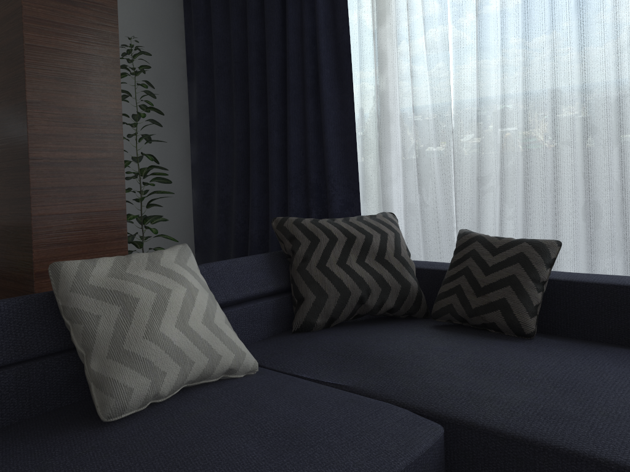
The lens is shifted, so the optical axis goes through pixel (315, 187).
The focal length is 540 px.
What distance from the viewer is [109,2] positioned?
268 cm

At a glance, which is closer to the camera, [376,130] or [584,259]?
[584,259]

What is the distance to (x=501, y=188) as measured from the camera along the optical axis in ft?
8.93

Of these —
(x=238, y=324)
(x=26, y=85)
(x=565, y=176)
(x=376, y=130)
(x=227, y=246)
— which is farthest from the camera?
(x=227, y=246)

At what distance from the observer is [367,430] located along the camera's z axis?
4.12 ft

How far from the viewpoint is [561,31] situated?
2547 mm

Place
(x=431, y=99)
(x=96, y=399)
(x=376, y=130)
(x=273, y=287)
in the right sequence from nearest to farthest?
(x=96, y=399), (x=273, y=287), (x=431, y=99), (x=376, y=130)

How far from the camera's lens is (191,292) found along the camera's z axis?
1592 millimetres

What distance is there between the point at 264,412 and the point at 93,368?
436 mm

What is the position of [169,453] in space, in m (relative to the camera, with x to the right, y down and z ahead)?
(-0.31, 0.56, 1.15)

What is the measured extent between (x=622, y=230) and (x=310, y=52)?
80.0 inches

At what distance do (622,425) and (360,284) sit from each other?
104 centimetres

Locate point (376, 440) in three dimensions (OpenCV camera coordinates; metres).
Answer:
(0.14, 0.57, 1.21)

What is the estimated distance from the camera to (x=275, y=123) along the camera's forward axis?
362cm

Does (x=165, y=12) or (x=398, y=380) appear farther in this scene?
(x=165, y=12)

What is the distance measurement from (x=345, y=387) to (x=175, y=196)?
9.57 feet

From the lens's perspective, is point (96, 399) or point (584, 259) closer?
point (96, 399)

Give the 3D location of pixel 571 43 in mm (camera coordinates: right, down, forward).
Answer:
(1201, -676, 2546)

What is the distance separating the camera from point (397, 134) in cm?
317

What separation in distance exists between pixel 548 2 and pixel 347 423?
7.14 feet

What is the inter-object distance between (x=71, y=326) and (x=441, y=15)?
93.5 inches

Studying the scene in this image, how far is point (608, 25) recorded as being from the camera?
7.96 ft

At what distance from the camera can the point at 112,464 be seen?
1.12m
